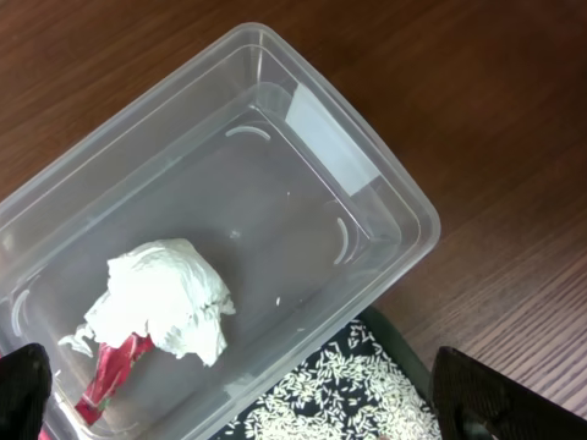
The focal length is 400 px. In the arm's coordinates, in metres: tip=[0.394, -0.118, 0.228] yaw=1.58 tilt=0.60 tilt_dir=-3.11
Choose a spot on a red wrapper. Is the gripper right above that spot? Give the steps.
Red wrapper: at (116, 358)
Where the gripper would land: (245, 310)
Offset right in the image: about -0.097 m
Offset up in the image: about -0.036 m
Image right, in the arm's axes = (cos(yaw), sin(yaw)) = (cos(1.58), sin(1.58)) = (-0.009, 1.000)
Image up, in the arm's axes = (-sin(yaw), cos(yaw)) = (-1.000, -0.009)
Move = offset right * image right + offset up * image up = -0.097 * (-0.009, 1.000) + (-0.036) * (-1.000, -0.009) = (0.037, -0.097) m
New position = tip + move = (0.394, -0.118) + (0.037, -0.097) = (0.431, -0.215) m
Distance to move = sqrt(0.037^2 + (-0.097)^2) = 0.104 m
Lined up (within 0.02 m)? 0.104 >= 0.02, so no
